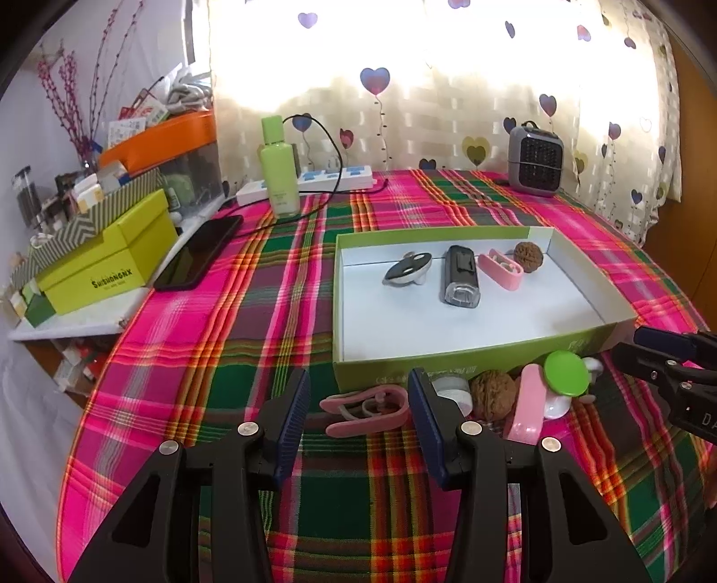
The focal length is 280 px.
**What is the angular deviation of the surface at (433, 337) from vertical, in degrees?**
90 degrees

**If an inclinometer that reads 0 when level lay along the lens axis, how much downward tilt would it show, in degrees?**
39 degrees

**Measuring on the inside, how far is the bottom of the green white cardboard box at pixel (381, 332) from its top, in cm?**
4 centimetres

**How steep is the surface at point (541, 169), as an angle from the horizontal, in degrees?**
82 degrees

